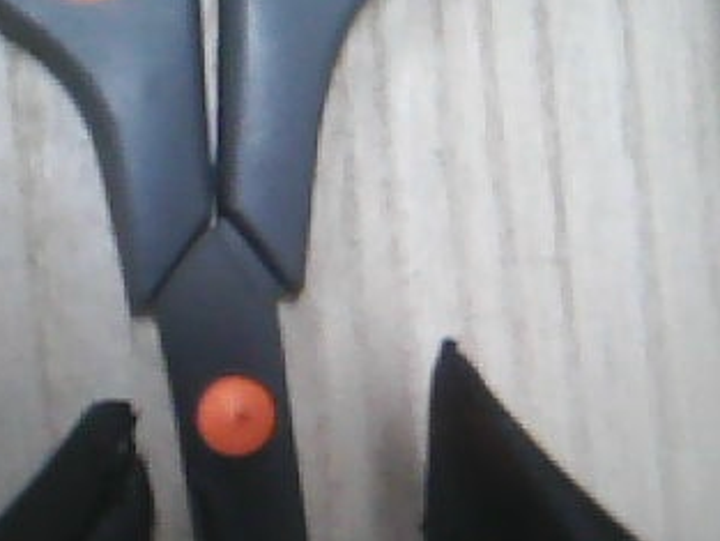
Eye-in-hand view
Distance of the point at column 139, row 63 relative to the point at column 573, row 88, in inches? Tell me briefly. Somewhere around 2.4 inches.
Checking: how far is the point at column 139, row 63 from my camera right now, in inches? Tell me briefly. 4.6 inches from the camera.
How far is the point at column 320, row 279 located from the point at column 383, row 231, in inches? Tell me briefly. Approximately 0.4 inches.
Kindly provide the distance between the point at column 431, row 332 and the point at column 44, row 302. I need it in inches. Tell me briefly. roughly 1.8 inches
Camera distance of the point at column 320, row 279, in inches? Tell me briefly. 5.2 inches from the camera.
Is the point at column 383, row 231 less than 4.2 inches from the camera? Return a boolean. False
